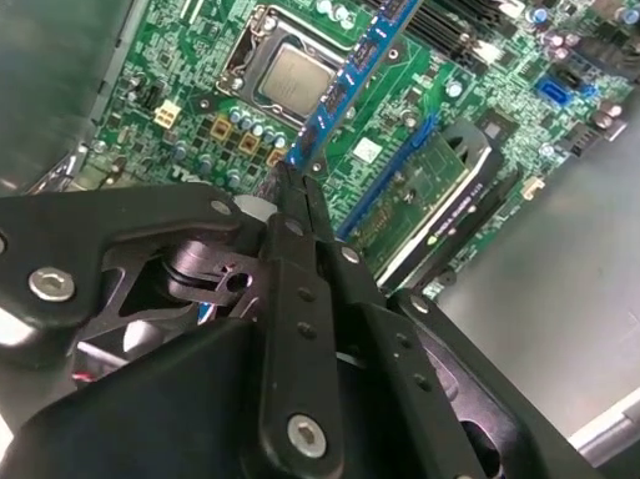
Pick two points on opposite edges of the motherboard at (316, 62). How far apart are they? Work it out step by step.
Physical size ≈ 25.0 cm
Edge pixels: (147, 8), (587, 151)
Size in pixels = √((587 − 147)² + (151 − 8)²) = 463 px
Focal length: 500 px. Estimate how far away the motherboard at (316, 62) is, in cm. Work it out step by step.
Distance from the camera = focal length × physical size / size in pixels = 500 × 25.0 / 463 = 27.0 cm
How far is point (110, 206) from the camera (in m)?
0.097
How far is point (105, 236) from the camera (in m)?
0.089
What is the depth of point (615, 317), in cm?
20.2
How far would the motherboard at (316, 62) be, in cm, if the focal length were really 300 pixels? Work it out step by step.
Distance from the camera = focal length × physical size / size in pixels = 300 × 25.0 / 463 = 16.2 cm
